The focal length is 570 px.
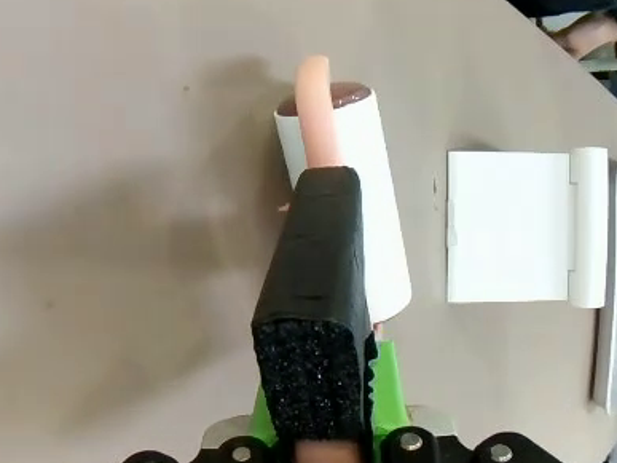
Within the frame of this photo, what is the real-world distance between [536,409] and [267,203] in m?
0.425

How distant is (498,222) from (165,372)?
249mm

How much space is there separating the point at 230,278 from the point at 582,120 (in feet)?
1.827

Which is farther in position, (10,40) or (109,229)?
(109,229)

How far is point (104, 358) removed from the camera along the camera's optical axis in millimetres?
197

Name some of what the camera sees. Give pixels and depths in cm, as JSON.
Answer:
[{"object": "nearby white stand", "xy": [514, 225], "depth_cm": 37.1}]

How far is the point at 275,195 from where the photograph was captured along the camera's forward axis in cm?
25.8

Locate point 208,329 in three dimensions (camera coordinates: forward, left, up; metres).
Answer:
(0.232, 0.041, -0.040)

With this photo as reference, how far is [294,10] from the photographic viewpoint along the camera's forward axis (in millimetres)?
262

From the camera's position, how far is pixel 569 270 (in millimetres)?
365

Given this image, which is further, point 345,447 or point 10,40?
point 10,40

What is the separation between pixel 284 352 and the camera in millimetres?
106

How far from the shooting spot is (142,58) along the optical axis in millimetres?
204

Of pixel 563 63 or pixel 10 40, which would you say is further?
pixel 563 63

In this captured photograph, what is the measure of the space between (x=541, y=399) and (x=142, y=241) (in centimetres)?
48.6

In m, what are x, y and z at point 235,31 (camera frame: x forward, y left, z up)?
(0.236, 0.032, 0.086)

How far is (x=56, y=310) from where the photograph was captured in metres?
0.182

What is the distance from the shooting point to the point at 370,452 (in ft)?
0.376
